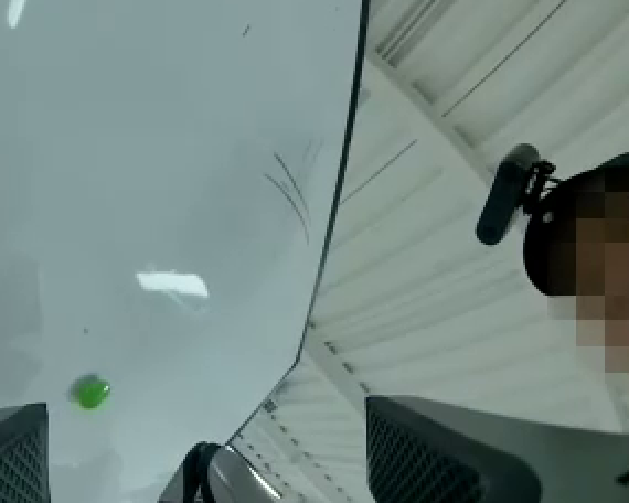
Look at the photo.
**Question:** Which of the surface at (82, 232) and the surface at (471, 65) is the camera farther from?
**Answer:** surface at (471, 65)

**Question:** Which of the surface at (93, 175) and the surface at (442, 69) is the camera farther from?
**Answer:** surface at (442, 69)

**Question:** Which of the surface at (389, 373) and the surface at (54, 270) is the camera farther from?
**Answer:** surface at (389, 373)

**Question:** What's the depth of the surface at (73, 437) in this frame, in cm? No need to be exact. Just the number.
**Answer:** 22

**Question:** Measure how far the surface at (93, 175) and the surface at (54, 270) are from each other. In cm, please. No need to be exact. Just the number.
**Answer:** 6

